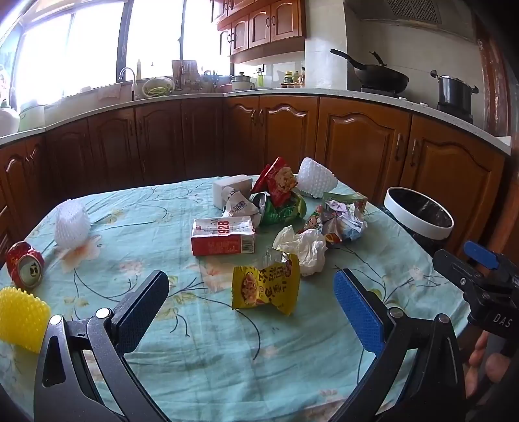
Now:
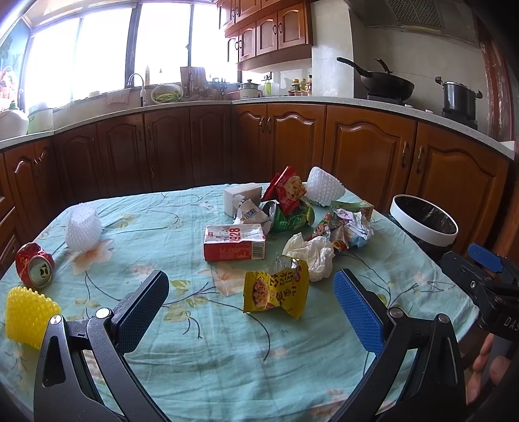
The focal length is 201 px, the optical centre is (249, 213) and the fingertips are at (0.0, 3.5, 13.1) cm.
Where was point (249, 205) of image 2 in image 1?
[239, 197]
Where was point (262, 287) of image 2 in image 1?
[251, 283]
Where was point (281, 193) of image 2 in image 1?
[271, 185]
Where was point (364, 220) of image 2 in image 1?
[357, 212]
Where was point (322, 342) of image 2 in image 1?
[314, 340]
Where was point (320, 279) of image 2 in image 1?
[312, 274]
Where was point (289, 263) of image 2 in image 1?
[279, 257]
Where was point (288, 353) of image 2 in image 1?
[279, 351]
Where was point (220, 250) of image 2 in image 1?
[208, 244]
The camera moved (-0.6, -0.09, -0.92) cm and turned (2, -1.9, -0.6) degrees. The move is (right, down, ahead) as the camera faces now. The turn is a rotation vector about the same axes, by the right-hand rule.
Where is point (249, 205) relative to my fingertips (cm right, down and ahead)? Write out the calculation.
In image 1: (239, 197)
Lens distortion: small
Without the rotation = (239, 197) rotated by (-2, 1.9, 0.6) degrees = (246, 204)
Shift in x = 246 - 249 = -3 px, too small to triangulate
Depth ≈ 30.7 cm
Right of the camera = (x - centre x) · depth / focal length = (249 - 249) · 30.7 / 201 = 0.0 cm
Down from the camera = (y - centre y) · depth / focal length = (205 - 213) · 30.7 / 201 = -1.2 cm
Offset = (right, down, depth) - fingertips = (0.0, -1.2, 30.7) - (0.0, 3.5, 13.1) = (0.0, -4.7, 17.6) cm
Would the fingertips close on that exact spot? no
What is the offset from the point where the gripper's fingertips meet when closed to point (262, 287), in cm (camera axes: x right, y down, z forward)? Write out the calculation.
In image 1: (251, 283)
Lens distortion: small
Without the rotation = (251, 283) rotated by (-2, 1.9, 0.6) degrees = (257, 291)
Shift in x = 257 - 262 = -5 px, too small to triangulate
Depth ≈ 19.0 cm
Right of the camera ≈ 1.3 cm
Down from the camera ≈ 7.4 cm
Offset = (right, down, depth) - fingertips = (1.3, 7.4, 19.0) - (0.0, 3.5, 13.1) = (1.3, 3.9, 5.9) cm
Would the fingertips close on that exact spot? no
